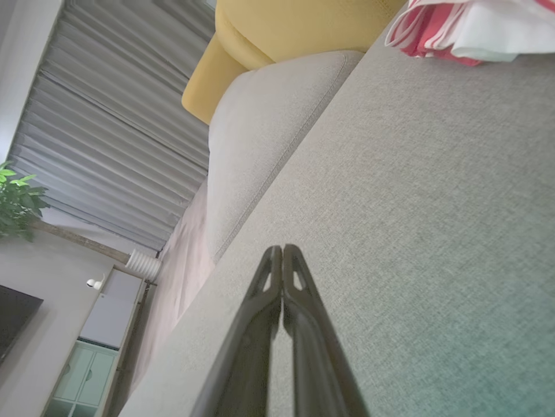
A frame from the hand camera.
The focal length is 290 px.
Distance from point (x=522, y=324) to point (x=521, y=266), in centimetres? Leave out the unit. 2.4
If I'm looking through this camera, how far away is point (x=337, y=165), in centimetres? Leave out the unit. 26.9
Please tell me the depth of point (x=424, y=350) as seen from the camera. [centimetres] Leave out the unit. 12.8
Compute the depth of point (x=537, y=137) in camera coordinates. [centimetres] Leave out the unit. 13.5
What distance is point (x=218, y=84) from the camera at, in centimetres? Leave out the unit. 258.4
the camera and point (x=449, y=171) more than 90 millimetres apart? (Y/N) Y.
